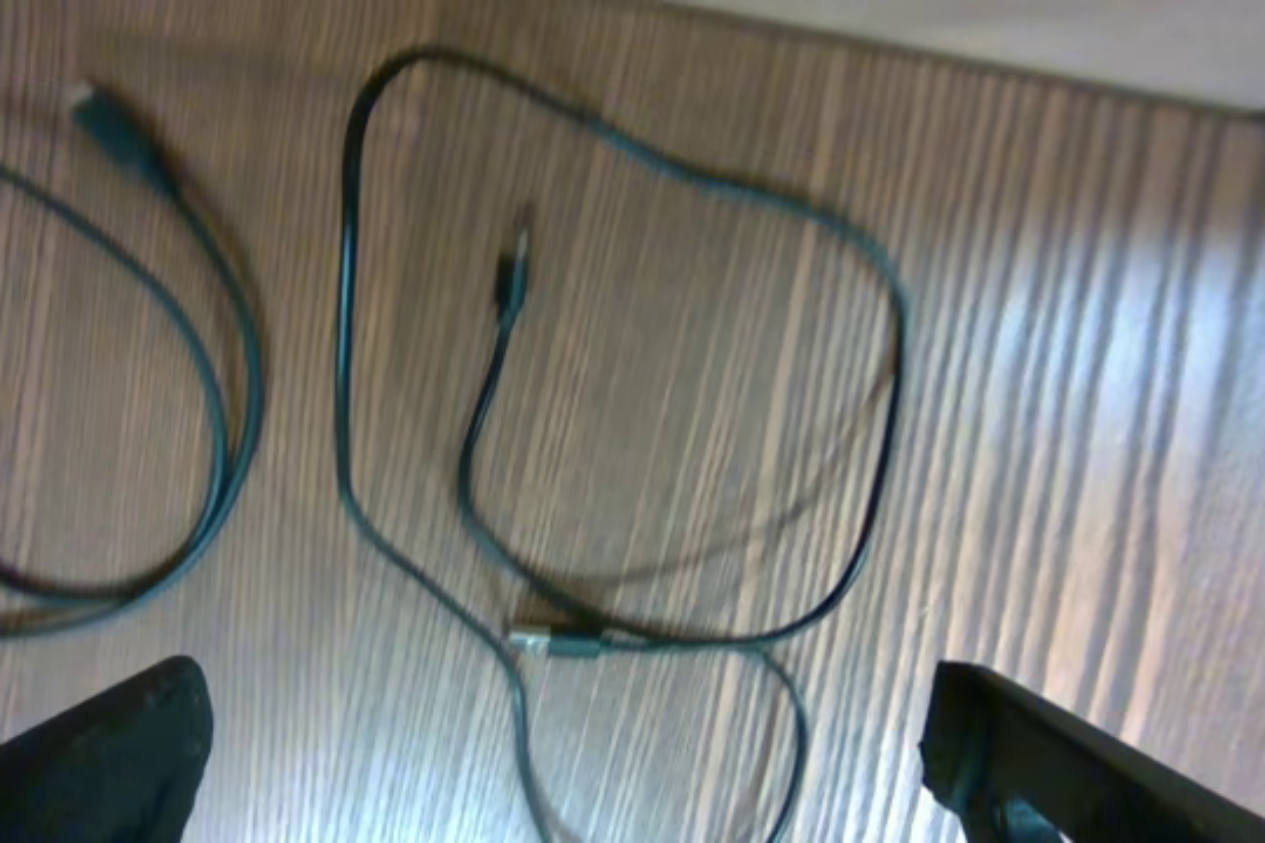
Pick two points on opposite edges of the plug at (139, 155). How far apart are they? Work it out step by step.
True span: about 4.2 cm
Endpoints: (76, 87), (175, 193)
Span in pixels = sqrt((175 - 76)^2 + (193 - 87)^2) = 145 px
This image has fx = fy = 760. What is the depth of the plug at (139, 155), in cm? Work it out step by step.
Depth = focal length * true span / span in pixels = 760 * 4.2 / 145 = 22.0 cm
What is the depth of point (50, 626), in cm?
23.8
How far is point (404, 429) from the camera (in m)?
0.23
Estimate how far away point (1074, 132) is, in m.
0.23
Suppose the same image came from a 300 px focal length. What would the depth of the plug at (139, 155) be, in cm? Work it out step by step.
Depth = focal length * true span / span in pixels = 300 * 4.2 / 145 = 8.7 cm
